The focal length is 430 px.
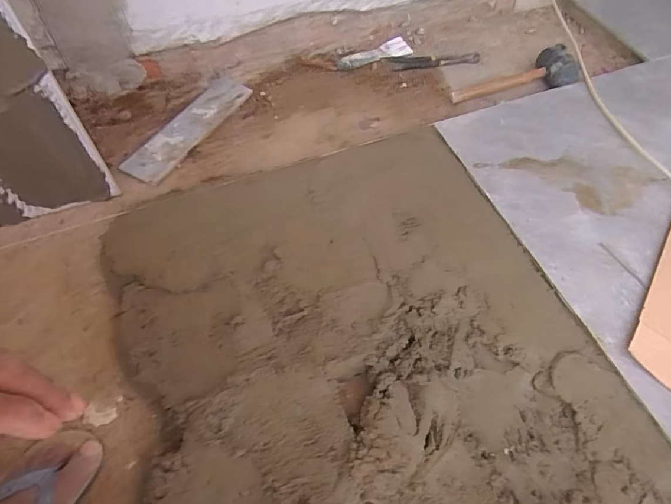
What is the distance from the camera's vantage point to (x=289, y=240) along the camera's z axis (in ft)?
2.346

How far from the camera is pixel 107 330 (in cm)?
69.9

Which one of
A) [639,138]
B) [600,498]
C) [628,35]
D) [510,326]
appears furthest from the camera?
[628,35]

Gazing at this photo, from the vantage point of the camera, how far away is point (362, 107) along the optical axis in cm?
93.6

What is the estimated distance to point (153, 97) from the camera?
0.986 metres

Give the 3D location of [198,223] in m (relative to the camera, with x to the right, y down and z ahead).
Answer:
(-0.225, -0.047, 0.745)

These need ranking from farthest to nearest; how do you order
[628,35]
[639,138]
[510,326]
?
[628,35], [639,138], [510,326]

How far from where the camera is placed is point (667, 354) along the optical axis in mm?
576

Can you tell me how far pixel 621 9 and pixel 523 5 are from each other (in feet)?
0.811

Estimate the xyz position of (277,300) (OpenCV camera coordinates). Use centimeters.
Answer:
(-8.6, 7.3, 66.7)

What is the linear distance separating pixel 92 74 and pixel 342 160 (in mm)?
552

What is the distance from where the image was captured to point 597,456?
0.529 metres

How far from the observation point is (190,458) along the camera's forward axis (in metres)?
0.556

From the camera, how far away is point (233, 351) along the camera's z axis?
0.632 meters

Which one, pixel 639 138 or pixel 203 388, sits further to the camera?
pixel 639 138

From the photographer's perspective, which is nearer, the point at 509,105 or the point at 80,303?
the point at 80,303

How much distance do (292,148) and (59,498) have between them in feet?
2.144

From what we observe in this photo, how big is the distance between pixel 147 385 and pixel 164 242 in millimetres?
227

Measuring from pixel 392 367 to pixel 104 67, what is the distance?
2.694 feet

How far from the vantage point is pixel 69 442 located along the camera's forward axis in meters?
0.598

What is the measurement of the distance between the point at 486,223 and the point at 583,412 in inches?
12.88

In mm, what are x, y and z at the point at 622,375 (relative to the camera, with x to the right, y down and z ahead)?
(410, 176, 576)

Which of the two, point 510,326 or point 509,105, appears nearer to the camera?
point 510,326
